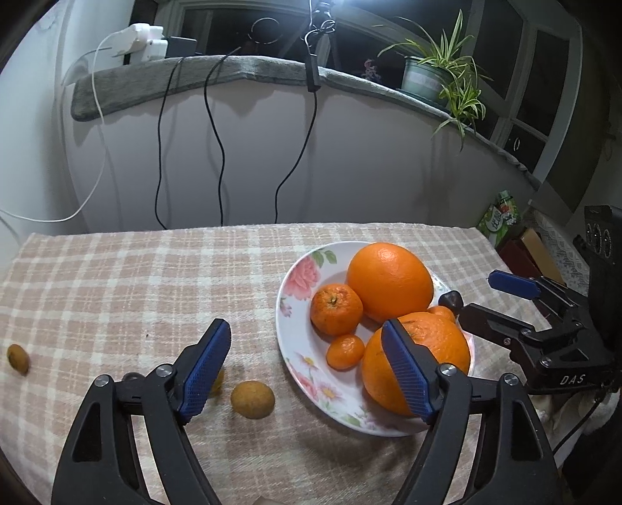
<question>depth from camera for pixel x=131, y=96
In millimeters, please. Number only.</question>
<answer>231</answer>
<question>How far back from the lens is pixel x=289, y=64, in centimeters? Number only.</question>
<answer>28.1</answer>
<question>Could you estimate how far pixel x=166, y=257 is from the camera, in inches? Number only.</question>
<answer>8.3</answer>
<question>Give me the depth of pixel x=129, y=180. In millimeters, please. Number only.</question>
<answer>336</answer>
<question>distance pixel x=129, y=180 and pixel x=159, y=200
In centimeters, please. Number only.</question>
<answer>7.5</answer>
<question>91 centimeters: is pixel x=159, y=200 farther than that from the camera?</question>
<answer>Nope</answer>
